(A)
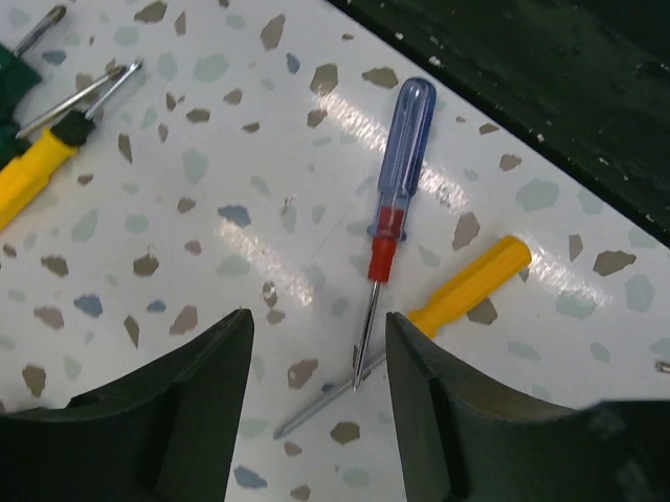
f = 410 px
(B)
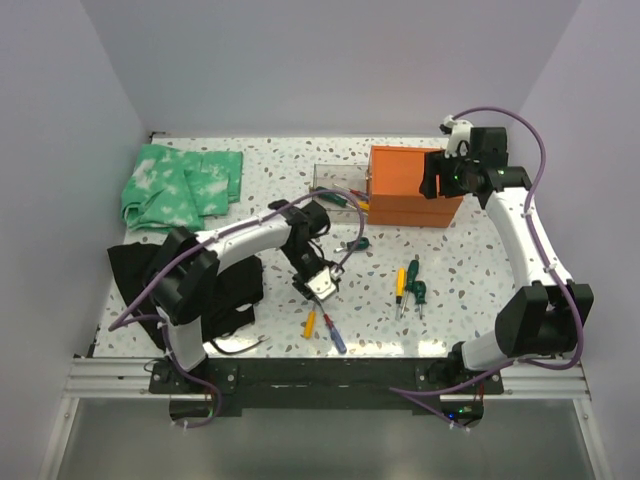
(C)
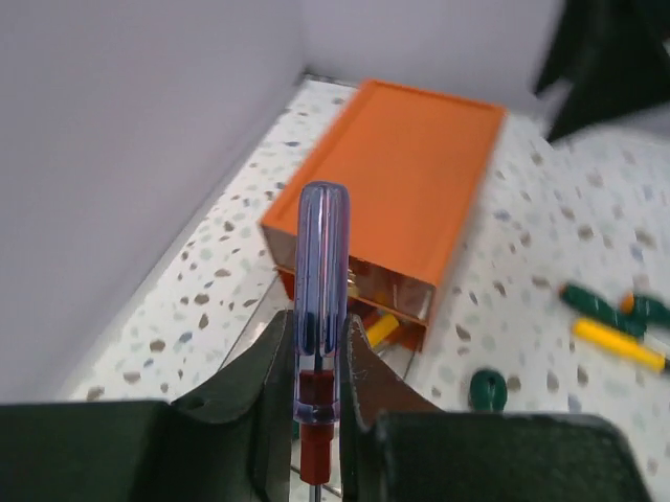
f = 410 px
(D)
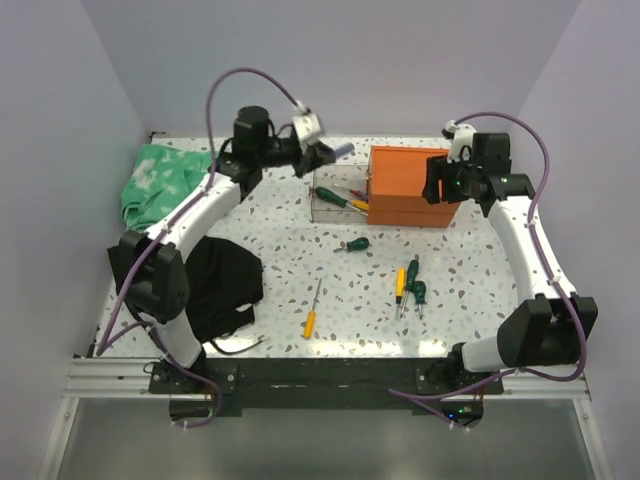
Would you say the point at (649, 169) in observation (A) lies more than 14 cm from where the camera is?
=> Yes
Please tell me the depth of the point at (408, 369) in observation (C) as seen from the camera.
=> 43.0 cm
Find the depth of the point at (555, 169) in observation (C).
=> 59.9 cm
